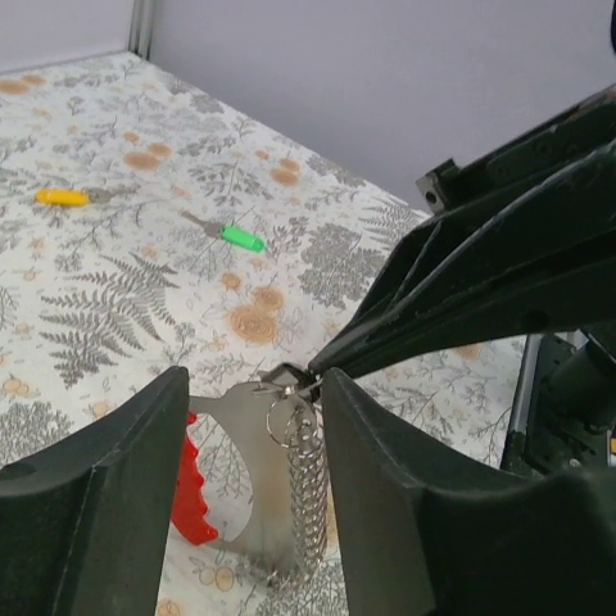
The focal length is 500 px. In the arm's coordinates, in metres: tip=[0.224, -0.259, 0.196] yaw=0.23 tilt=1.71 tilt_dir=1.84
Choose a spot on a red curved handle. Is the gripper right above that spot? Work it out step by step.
Red curved handle: at (189, 510)
Spot straight below the gripper: (157, 594)
Error right in the image ≈ 0.006 m
Error up in the image ≈ 0.031 m
Image right, in the arm's axes = (cos(yaw), sin(yaw)) = (cos(0.23), sin(0.23)) = (0.974, 0.228)
Image up, in the arm's axes = (-sin(yaw), cos(yaw)) = (-0.228, 0.974)
Move = error right * image right + error up * image up = 0.006 * (0.974, 0.228) + 0.031 * (-0.228, 0.974) = (-0.001, 0.032) m
New position = tip + move = (0.224, -0.259) + (-0.001, 0.032) = (0.223, -0.227) m
Distance to move = sqrt((-0.001)^2 + 0.032^2) = 0.032 m
Lined up (within 0.02 m)? 0.032 >= 0.02, so no
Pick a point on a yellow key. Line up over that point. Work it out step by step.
Yellow key: at (51, 195)
Spot straight below the gripper: (157, 594)
Error right in the image ≈ -0.156 m
Error up in the image ≈ 0.330 m
Image right, in the arm's axes = (cos(yaw), sin(yaw)) = (cos(0.23), sin(0.23)) = (0.974, 0.228)
Image up, in the arm's axes = (-sin(yaw), cos(yaw)) = (-0.228, 0.974)
Move = error right * image right + error up * image up = -0.156 * (0.974, 0.228) + 0.330 * (-0.228, 0.974) = (-0.227, 0.286) m
New position = tip + move = (0.224, -0.259) + (-0.227, 0.286) = (-0.003, 0.027) m
Distance to move = sqrt((-0.227)^2 + 0.286^2) = 0.365 m
Lined up before the move (within 0.02 m)? 0.365 >= 0.02, so no
